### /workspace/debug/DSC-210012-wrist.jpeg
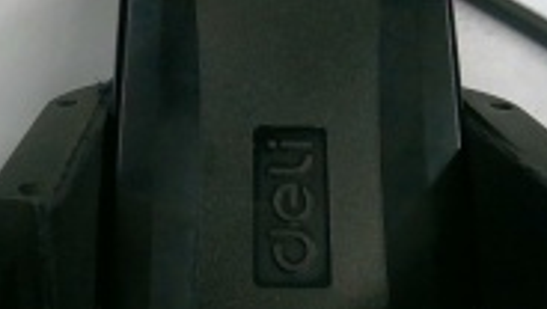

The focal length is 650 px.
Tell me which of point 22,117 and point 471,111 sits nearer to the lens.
Point 471,111
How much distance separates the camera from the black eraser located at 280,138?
79 millimeters
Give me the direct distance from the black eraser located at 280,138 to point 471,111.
27 millimeters
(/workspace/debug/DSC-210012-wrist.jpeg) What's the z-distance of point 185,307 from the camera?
74 millimeters
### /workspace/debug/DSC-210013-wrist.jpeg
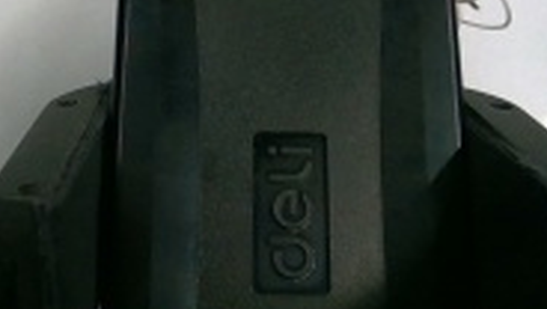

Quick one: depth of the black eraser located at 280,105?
80 millimeters
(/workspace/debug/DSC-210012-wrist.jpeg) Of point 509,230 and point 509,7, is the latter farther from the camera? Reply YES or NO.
YES
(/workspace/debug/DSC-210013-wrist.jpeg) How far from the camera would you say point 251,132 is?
79 millimeters
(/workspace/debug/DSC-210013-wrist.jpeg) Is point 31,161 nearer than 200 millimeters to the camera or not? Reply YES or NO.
YES
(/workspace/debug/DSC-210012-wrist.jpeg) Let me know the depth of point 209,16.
81 millimeters
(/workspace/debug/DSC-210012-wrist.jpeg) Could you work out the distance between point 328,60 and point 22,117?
75 millimeters
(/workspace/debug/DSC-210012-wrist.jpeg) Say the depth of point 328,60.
82 millimeters
